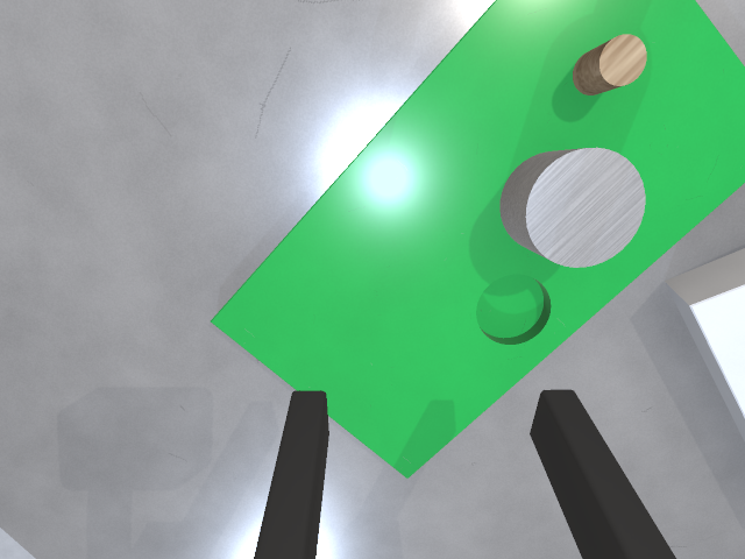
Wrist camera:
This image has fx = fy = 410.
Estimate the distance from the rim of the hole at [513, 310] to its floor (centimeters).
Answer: About 0.7cm
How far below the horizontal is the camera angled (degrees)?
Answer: About 75 degrees
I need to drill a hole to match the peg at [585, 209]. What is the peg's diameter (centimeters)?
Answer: About 3.8cm
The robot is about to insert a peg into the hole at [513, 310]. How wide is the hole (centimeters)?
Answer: About 3.1cm
